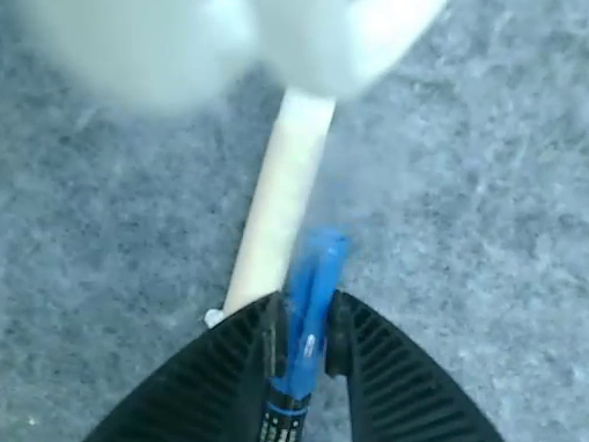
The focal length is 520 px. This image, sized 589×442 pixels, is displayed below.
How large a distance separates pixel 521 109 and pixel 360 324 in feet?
0.196

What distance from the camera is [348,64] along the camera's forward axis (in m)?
0.116

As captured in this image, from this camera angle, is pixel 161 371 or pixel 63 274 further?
pixel 63 274

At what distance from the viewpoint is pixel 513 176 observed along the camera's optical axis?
0.384ft

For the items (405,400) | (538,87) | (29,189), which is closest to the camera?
(405,400)

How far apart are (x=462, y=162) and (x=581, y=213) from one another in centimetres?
3.0

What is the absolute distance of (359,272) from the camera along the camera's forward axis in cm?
12.7

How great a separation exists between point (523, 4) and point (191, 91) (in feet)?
0.249

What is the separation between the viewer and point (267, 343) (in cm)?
11.0

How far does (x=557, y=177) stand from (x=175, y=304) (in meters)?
0.097

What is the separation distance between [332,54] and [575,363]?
0.095 metres

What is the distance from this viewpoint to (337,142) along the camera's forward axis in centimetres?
12.1

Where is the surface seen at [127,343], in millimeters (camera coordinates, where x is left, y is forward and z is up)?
(43, 139, -31)

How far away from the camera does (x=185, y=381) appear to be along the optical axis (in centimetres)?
9.6

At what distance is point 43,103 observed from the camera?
12.7 cm

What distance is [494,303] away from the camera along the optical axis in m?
0.124

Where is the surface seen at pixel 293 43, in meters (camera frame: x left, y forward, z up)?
(0.000, 0.116, 0.040)

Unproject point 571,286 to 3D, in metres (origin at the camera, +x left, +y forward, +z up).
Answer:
(-0.066, 0.121, -0.016)

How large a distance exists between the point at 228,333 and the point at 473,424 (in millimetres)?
50

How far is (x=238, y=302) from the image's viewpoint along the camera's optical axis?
0.422ft

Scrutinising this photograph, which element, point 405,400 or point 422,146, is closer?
point 405,400

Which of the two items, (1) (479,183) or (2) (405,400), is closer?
(2) (405,400)

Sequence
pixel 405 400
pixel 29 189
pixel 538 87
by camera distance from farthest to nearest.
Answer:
pixel 29 189 > pixel 538 87 > pixel 405 400
